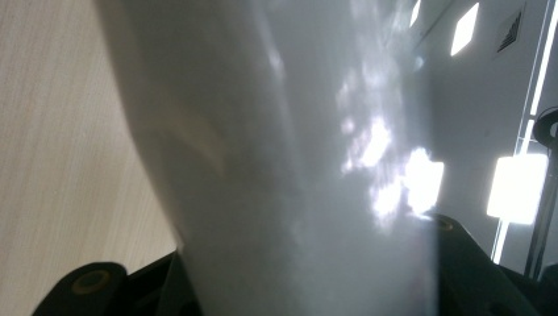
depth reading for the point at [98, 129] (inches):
8.1
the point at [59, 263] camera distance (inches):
7.9
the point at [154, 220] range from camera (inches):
12.8
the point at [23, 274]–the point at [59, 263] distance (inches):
1.0
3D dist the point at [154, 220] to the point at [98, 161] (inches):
5.1
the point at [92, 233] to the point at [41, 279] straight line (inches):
1.8
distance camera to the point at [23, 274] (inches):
6.9
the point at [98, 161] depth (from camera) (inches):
8.4
